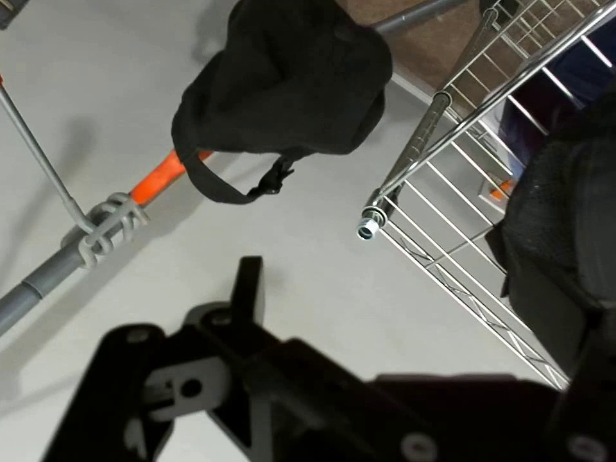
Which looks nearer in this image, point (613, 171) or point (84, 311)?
point (613, 171)

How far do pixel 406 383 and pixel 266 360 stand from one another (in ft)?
0.093

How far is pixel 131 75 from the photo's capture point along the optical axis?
36.48 inches

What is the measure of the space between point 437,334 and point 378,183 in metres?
0.356

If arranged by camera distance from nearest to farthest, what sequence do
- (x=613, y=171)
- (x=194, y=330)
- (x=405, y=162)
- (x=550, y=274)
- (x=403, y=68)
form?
(x=194, y=330)
(x=550, y=274)
(x=613, y=171)
(x=405, y=162)
(x=403, y=68)

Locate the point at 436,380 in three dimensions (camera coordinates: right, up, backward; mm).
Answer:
(26, -31, -96)

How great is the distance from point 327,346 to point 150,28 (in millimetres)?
784

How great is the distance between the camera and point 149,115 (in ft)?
2.910

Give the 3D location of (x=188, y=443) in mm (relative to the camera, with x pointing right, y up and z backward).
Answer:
(-154, -274, -606)

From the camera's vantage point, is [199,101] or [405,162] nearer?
[199,101]

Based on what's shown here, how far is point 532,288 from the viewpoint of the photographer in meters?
0.151

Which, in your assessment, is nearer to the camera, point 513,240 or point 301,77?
point 301,77

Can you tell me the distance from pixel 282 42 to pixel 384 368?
61.2 centimetres

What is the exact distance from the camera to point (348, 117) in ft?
1.075

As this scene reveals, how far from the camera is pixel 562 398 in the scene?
0.080 meters

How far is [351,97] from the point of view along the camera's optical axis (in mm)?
321

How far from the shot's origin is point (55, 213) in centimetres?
70.1

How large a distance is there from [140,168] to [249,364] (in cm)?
77.9

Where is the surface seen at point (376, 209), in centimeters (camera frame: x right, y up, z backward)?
(6.9, 2.2, -47.1)

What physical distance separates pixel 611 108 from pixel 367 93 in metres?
0.154

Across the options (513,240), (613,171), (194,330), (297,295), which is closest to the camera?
(194,330)

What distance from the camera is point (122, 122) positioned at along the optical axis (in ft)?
2.788

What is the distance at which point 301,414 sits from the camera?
8.3 cm
